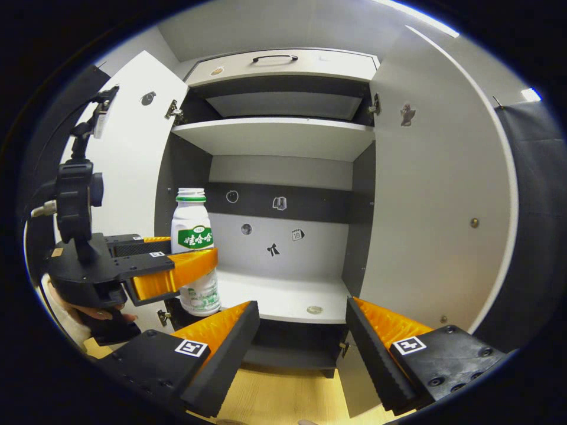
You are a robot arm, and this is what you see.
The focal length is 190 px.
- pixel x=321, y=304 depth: 39.2 centimetres
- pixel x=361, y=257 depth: 39.5 centimetres
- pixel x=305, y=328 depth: 53.9 centimetres
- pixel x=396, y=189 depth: 23.7 centimetres
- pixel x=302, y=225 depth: 57.8 centimetres
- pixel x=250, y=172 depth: 59.5 centimetres
